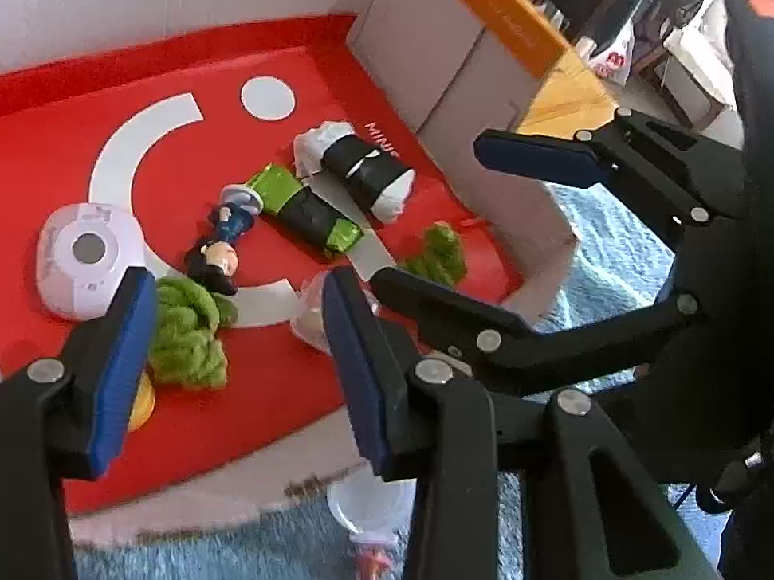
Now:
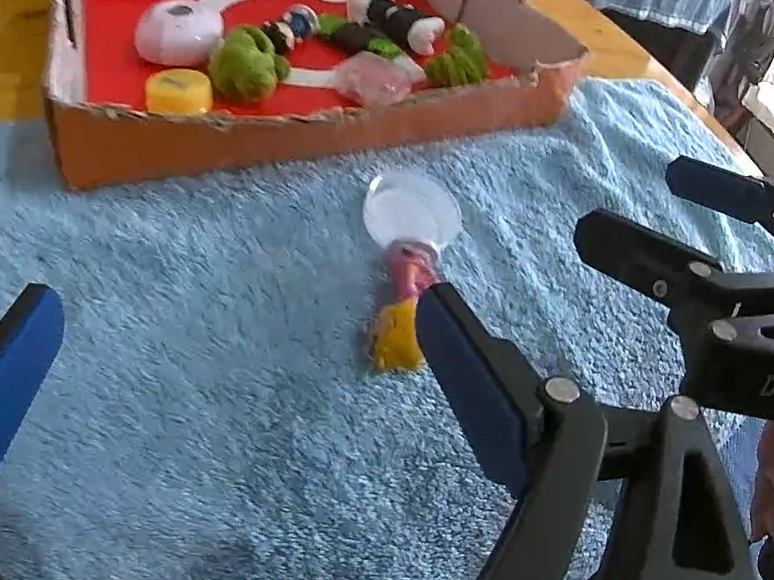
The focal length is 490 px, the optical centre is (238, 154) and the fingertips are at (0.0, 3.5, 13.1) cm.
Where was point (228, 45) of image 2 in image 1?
[162, 322]
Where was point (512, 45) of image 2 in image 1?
[492, 193]
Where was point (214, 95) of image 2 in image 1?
[154, 391]
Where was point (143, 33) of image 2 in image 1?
[47, 287]
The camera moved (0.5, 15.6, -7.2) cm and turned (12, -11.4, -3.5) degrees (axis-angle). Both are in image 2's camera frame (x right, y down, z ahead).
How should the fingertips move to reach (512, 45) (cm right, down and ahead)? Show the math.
In image 1: (492, 193)
Lens distortion: too large to triangulate
Depth by eye: about 28.8 cm
Right of the camera: about 18.5 cm
Down from the camera: about -7.4 cm
From the fingertips = (right, down, depth) - fingertips = (18.5, -7.4, 28.8) - (0.0, 3.5, 13.1) = (18.5, -10.9, 15.7) cm
Would the fingertips close on that exact spot? no
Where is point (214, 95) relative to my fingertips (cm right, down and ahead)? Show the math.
In image 1: (154, 391)
Lens distortion: large, but it has little effect on this depth
Without the rotation = (154, 391) rotated by (-12, 11.4, 3.5) degrees = (229, 525)
Shift in y = 525 - 95 = 430 px
Pixels from centre = 525 - 154 = 371 px
Depth = (focal length * move down - pixels from centre * move ahead) / shift = (490 * 15.6 - 371 * (-7.2)) / 430 = (7644 - (-2671.2)) / 430 = 10315.2 / 430 = 24.0 cm
Right of the camera = (x - centre x) * depth / focal length = (214 - 238) * 24.0 / 490 = -1.2 cm
Down from the camera = (y - centre y) * depth / focal length = (95 - 154) * 24.0 / 490 = -2.9 cm
From the fingertips = (right, down, depth) - fingertips = (-1.2, -2.9, 24.0) - (0.0, 3.5, 13.1) = (-1.2, -6.4, 10.9) cm
Would the fingertips close on that exact spot? no
